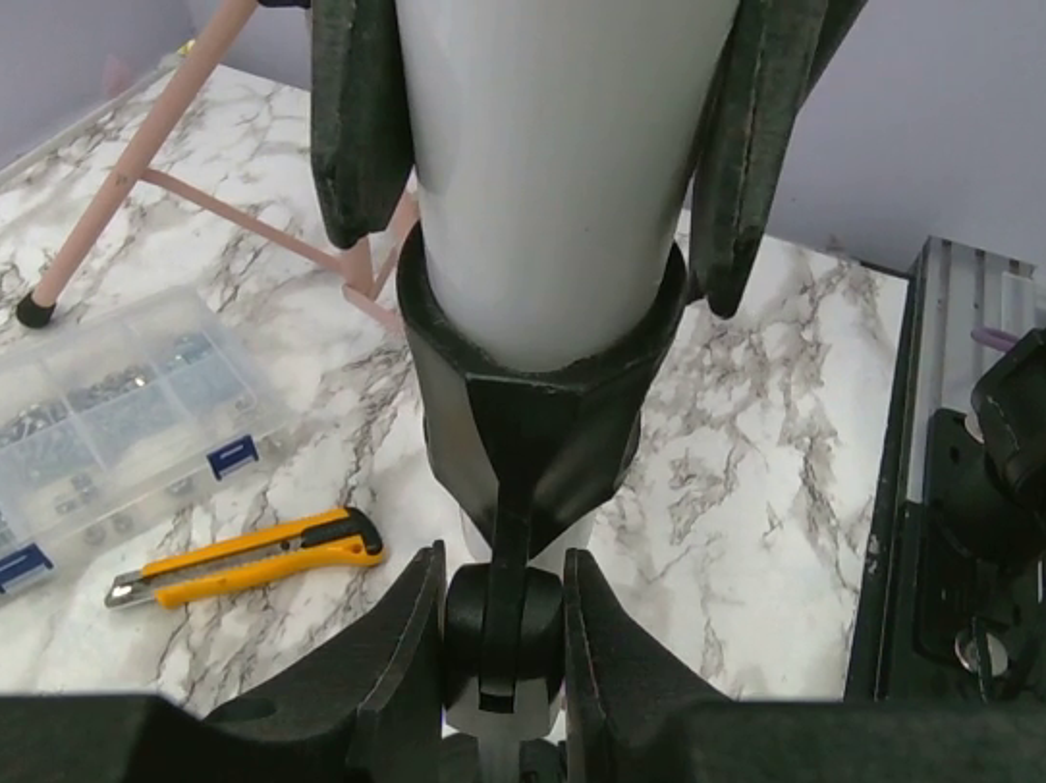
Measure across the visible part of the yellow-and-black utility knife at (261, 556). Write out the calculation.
Physical size ~ 14.1 cm
Edge pixels: (110, 588), (376, 532)
Apparent size = sqrt((376 - 110)**2 + (588 - 532)**2) = 272 px
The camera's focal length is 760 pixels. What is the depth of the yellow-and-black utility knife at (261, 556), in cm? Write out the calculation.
Distance from the camera = focal length * physical size / apparent size = 760 * 14.1 / 272 = 39.4 cm
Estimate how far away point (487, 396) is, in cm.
9.9
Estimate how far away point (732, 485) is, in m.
0.49
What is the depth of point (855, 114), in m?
0.60
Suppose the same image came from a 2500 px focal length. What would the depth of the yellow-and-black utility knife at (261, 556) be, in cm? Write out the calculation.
Distance from the camera = focal length * physical size / apparent size = 2500 * 14.1 / 272 = 129.6 cm
